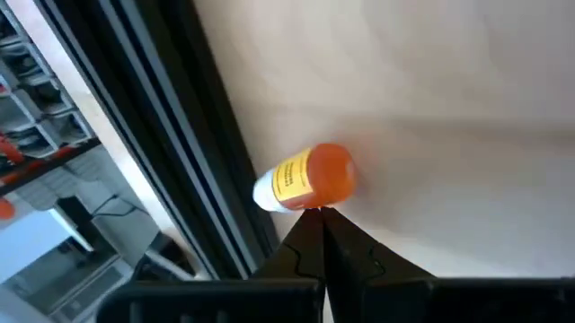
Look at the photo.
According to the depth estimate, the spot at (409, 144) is 8.3 cm from the camera.
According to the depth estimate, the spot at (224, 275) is 20.2 cm from the camera.
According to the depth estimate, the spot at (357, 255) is 6.8 cm from the camera.
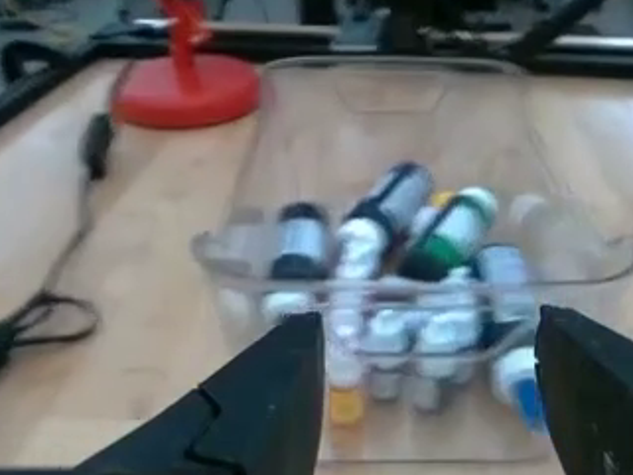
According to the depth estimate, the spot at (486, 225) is 39.8 cm from the camera.
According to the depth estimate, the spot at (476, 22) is 78.0 cm from the camera.
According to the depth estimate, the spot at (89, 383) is 32.2 cm from the camera.
